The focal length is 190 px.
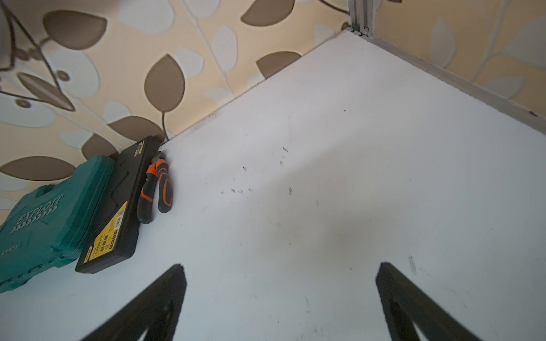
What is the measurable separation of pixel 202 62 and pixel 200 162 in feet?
0.64

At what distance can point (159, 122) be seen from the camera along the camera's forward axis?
43.6cm

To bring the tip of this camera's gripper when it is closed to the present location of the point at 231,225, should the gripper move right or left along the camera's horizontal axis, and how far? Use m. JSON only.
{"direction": "left", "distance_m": 0.064}

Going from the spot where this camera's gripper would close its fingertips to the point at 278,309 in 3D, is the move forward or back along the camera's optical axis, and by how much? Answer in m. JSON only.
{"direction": "forward", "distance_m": 0.097}

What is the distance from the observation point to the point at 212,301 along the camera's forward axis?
221 millimetres

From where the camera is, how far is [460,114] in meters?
0.23

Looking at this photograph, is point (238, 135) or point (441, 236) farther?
point (238, 135)

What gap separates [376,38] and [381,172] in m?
0.28

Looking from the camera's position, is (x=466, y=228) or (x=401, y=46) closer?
(x=466, y=228)

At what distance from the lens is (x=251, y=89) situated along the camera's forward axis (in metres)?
0.43

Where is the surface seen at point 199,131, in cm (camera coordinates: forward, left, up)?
(42.5, 17.3, 7.5)

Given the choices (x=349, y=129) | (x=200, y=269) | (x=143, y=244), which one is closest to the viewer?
(x=200, y=269)

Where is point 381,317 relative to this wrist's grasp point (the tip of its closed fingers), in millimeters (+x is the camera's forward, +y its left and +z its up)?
(67, -87, -69)

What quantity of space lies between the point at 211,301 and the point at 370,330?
16.7cm

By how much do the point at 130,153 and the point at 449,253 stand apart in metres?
0.56

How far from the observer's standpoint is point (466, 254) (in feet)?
0.53

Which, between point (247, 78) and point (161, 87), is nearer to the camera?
point (161, 87)

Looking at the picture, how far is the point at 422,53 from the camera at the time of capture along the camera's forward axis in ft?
0.96

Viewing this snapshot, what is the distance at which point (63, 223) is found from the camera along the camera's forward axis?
32.4 cm

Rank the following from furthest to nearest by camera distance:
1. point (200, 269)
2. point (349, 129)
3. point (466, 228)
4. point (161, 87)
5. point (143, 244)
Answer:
point (161, 87)
point (143, 244)
point (349, 129)
point (200, 269)
point (466, 228)

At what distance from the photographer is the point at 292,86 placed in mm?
382

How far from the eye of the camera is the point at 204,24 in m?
0.35

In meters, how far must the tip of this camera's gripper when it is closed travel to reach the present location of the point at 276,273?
0.13

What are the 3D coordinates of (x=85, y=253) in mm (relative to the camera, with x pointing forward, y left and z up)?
(310, 312, -131)

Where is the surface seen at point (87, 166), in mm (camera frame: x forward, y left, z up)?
(405, 404, 1)

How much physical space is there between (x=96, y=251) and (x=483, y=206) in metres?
0.50

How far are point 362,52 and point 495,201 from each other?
0.29 m
